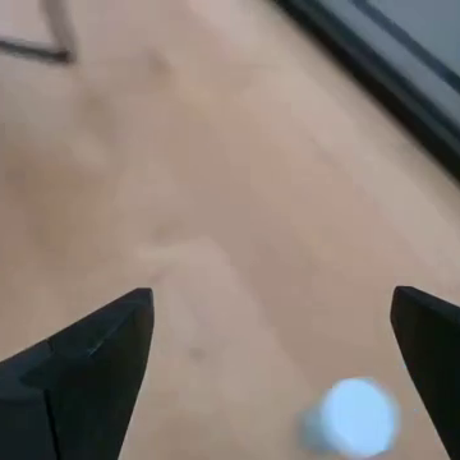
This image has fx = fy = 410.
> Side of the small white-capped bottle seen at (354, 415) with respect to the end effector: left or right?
right
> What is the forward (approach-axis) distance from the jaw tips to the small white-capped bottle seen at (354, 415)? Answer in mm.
12
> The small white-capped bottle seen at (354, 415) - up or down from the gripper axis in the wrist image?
down
